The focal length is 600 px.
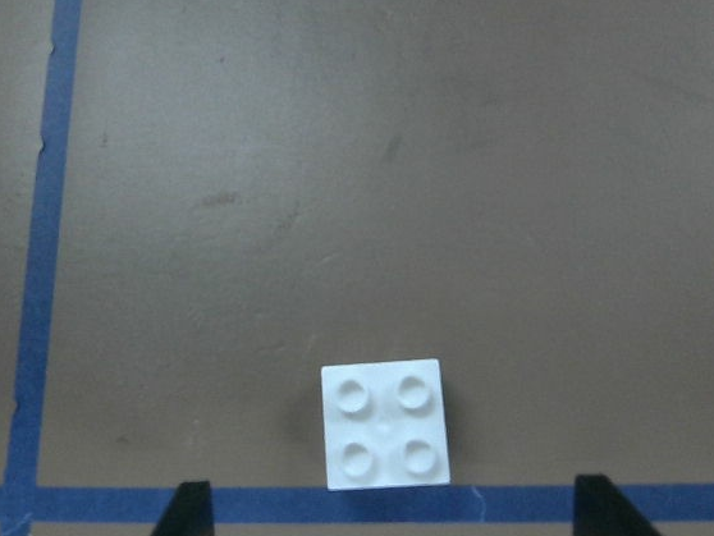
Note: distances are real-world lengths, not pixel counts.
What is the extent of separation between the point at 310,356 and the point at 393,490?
0.149 feet

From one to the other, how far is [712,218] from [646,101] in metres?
0.042

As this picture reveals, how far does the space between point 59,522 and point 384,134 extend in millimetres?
155

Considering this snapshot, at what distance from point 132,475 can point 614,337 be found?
14.8 cm

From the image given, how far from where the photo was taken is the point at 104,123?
20.1 cm

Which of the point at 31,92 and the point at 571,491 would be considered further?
the point at 31,92

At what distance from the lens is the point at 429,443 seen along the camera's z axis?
0.151 meters

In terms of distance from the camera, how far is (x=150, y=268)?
18.9 cm

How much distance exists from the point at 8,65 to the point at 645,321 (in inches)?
8.95

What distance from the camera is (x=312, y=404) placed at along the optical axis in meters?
0.176

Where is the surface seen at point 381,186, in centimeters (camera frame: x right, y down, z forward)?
(0.8, -2.6, 19.0)

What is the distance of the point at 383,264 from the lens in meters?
0.185

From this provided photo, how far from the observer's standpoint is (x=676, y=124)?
0.619ft

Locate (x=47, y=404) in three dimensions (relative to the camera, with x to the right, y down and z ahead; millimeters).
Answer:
(-95, 42, 181)

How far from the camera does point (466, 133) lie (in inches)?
7.57

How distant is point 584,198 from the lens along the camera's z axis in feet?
0.608

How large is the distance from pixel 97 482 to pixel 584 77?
0.646 feet

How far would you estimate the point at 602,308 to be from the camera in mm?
178

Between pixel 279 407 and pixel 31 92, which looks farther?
pixel 31 92

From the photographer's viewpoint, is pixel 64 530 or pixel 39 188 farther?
pixel 39 188

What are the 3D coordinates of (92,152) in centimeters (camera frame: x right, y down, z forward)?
(-8.9, -3.9, 19.9)
